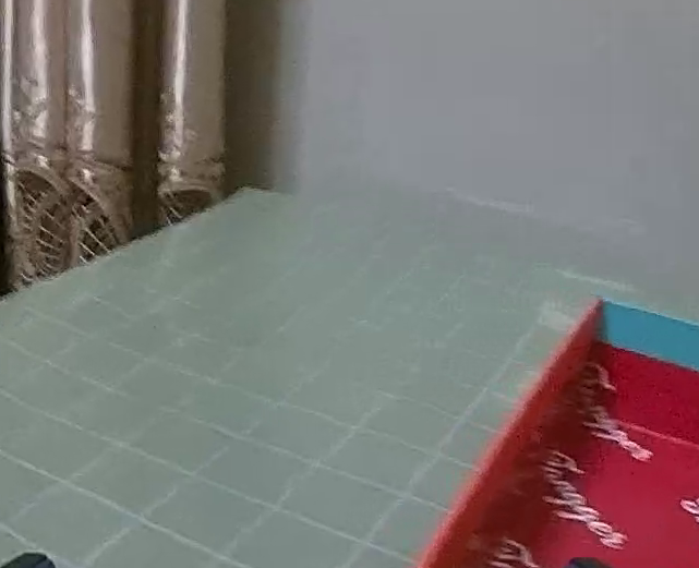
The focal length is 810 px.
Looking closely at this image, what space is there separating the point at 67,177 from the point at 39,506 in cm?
42.6

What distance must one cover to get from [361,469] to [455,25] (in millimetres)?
422

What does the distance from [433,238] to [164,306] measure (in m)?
0.24

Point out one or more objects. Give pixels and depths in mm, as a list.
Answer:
- table (158, 396): 362 mm

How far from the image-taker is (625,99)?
0.58m

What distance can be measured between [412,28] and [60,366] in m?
0.41

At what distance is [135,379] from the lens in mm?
372

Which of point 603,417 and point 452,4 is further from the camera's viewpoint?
point 452,4

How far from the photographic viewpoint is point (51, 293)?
1.500ft

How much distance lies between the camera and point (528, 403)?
0.857ft

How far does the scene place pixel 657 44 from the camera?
555 millimetres

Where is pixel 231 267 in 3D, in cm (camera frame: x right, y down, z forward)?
(-7.5, -1.1, 51.9)

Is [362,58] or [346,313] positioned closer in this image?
[346,313]

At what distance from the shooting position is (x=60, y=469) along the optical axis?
11.84 inches

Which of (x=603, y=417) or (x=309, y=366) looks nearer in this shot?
(x=603, y=417)

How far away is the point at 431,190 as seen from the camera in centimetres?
67.4

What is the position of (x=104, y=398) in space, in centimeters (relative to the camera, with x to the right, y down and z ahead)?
(-11.1, 5.1, 35.5)

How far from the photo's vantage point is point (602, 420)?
1.191ft
